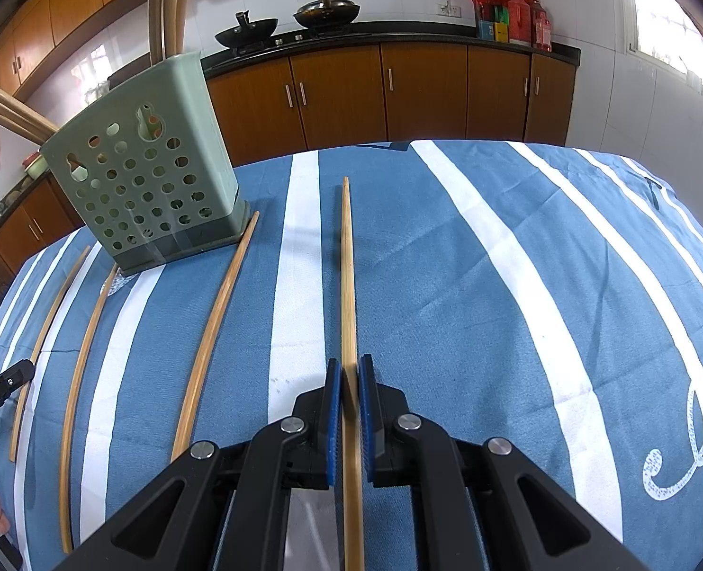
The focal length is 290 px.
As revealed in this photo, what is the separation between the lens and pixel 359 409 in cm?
11.0

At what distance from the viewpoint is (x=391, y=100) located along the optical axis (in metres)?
1.104

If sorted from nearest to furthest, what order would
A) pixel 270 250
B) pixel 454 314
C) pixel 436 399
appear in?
1. pixel 436 399
2. pixel 454 314
3. pixel 270 250

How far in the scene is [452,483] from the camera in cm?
5.1

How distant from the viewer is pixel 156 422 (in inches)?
4.56

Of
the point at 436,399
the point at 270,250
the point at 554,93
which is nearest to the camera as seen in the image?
the point at 436,399

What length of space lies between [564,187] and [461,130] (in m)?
1.262

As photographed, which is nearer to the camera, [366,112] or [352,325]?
[352,325]

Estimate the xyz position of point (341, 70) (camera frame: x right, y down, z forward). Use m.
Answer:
(-0.039, -0.896, 0.979)

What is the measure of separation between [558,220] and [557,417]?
161 millimetres

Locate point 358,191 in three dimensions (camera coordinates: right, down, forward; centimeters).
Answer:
(0.6, -7.7, 23.2)

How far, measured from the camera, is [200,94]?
0.452 ft

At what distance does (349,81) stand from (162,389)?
128.6 cm

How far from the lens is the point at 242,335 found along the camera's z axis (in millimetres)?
149

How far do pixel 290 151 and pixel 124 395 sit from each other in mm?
1301

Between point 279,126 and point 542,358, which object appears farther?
point 279,126

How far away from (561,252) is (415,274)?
0.111 m

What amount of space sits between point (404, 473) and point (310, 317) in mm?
102

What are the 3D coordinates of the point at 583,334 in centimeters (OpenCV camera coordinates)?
(12.8, 2.6, 12.2)

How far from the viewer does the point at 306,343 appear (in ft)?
0.464

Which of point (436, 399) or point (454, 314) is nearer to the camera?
point (436, 399)

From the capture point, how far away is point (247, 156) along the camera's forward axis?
1201 mm

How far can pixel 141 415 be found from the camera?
0.386 feet
